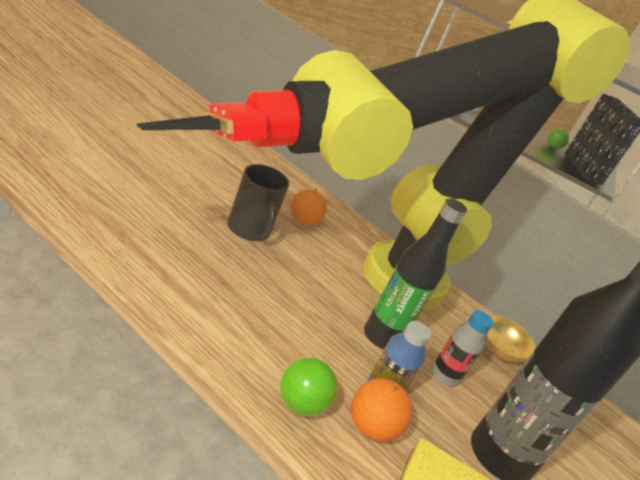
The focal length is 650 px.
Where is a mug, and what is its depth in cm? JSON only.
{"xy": [257, 202], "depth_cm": 96.2}
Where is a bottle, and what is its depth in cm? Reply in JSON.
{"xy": [462, 349], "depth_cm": 85.8}
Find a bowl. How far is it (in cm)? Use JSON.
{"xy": [509, 340], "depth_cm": 102.1}
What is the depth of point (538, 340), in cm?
135.9
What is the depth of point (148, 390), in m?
1.817
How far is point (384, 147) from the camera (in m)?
0.741
